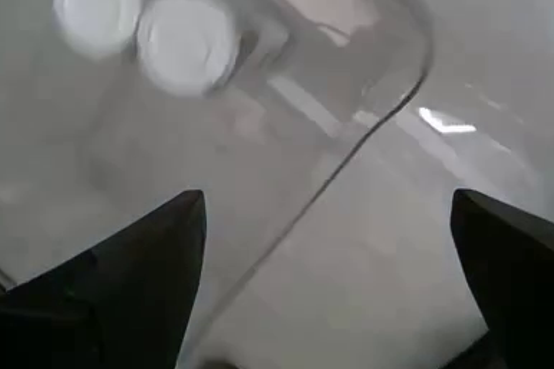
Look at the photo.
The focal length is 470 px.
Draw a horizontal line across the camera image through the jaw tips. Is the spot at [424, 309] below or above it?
In the camera image, the spot at [424, 309] is below the jaw tips.

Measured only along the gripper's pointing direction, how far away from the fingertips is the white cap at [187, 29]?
That'd be 112 millimetres.

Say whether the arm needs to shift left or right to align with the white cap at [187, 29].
Hmm, left.

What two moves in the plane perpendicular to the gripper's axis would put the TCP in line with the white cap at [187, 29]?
The gripper should go 55 millimetres left and 25 millimetres up.

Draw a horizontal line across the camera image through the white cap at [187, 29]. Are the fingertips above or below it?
In the camera image, the fingertips are below the white cap at [187, 29].

